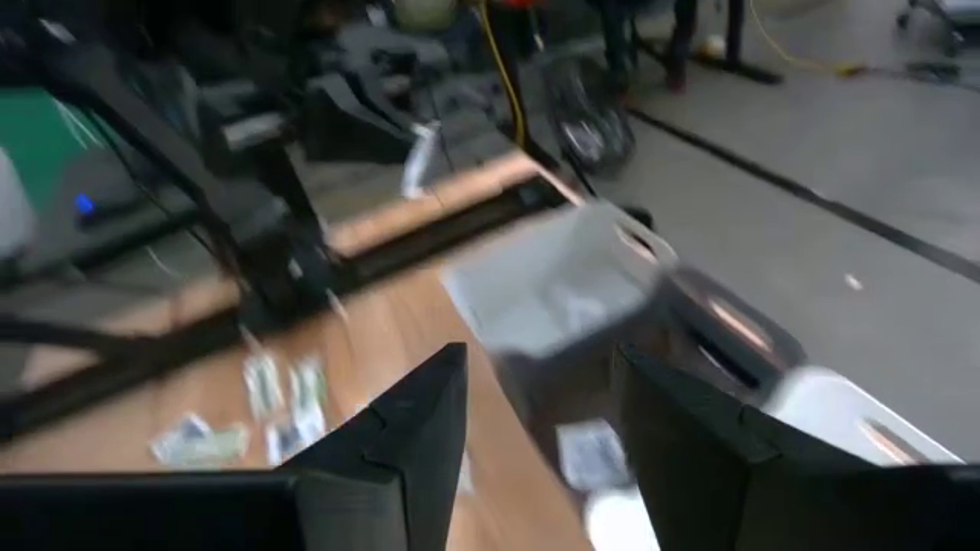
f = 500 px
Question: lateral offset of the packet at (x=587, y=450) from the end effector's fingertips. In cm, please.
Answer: Probably 5.9cm right.

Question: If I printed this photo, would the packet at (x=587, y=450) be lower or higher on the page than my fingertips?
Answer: In the photo, the packet at (x=587, y=450) appears lower than the fingertips.

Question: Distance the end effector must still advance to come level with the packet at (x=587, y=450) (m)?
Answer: Roughly 0.226m ahead of the tips.

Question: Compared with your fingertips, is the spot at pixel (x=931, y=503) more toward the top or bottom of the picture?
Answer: The spot at pixel (x=931, y=503) is closer to the bottom edge than the fingertips.

